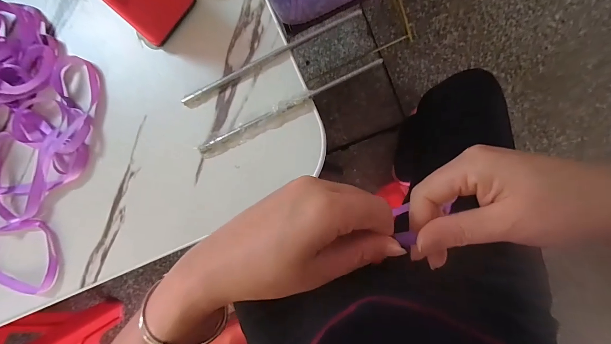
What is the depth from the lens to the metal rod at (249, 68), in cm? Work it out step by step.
Opposite edges: (184, 104), (359, 9)
Physical size across the view ~ 18.4 cm
Size in the image = sqrt((359 - 184)**2 + (104 - 9)**2) = 199 px
Focal length ~ 290 px
Depth = focal length * physical size / size in the image = 290 * 18.4 / 199 = 26.8 cm
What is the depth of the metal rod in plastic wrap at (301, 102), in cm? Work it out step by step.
Opposite edges: (198, 151), (381, 62)
Physical size across the view ~ 18.3 cm
Size in the image = sqrt((381 - 198)**2 + (151 - 62)**2) = 203 px
Depth = focal length * physical size / size in the image = 290 * 18.3 / 203 = 26.1 cm
